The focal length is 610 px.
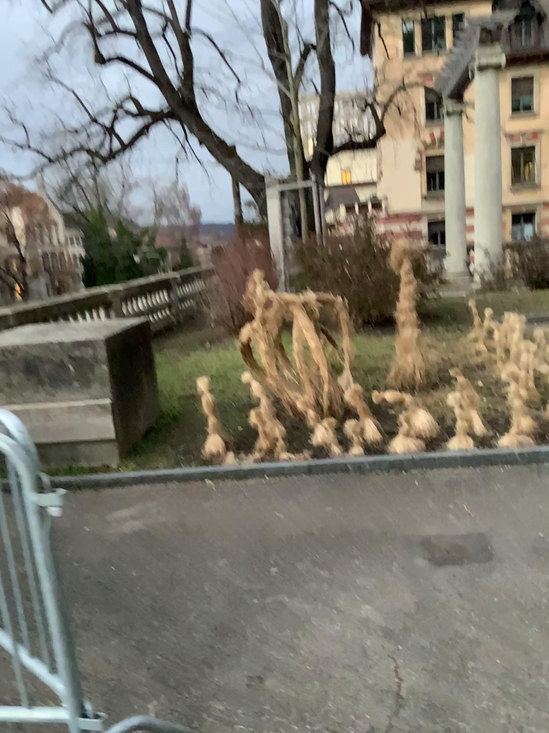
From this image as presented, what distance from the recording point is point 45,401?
4406 mm

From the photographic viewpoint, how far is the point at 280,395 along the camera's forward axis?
4664 millimetres

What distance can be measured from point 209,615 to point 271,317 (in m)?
2.70

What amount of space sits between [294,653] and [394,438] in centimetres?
205

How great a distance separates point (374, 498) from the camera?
3.56 metres

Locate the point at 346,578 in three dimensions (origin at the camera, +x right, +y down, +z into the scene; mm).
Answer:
(325, 983, 2717)

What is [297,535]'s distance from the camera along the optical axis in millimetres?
3180

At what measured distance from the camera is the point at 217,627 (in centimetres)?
244

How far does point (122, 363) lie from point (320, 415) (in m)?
1.50

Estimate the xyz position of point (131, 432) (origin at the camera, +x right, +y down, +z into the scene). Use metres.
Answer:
(-1.09, 0.57, 4.67)

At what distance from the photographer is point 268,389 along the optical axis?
4746 mm

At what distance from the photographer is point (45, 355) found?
4402mm

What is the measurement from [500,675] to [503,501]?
1.44 m

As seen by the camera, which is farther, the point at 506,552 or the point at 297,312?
the point at 297,312

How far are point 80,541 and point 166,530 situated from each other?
47 centimetres

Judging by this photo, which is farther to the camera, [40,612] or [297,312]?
[297,312]

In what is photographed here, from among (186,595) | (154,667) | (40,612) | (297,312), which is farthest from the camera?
(297,312)

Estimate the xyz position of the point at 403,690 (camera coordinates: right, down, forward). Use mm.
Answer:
(428, 1091, 2000)

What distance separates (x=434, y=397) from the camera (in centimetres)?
442

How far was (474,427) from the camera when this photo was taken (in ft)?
13.2

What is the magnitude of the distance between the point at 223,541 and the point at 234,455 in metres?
1.19

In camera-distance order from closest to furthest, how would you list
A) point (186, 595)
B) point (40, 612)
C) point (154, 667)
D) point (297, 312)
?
point (40, 612)
point (154, 667)
point (186, 595)
point (297, 312)
